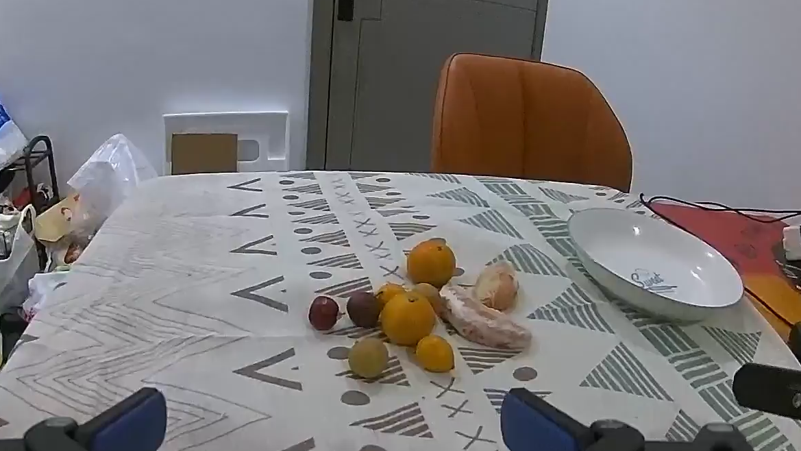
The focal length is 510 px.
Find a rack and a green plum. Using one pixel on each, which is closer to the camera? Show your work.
Rack: pixel (50, 166), depth ≈ 169.1 cm
Green plum: pixel (368, 357), depth ≈ 32.2 cm
Depths: 32.2 < 169.1
Closer to the camera: green plum
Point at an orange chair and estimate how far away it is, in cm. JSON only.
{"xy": [531, 123], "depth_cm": 94.4}
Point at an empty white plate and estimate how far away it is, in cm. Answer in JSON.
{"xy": [654, 264], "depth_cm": 48.2}
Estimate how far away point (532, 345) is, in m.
0.37
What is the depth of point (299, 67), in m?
1.69
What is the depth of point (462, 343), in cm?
36.5
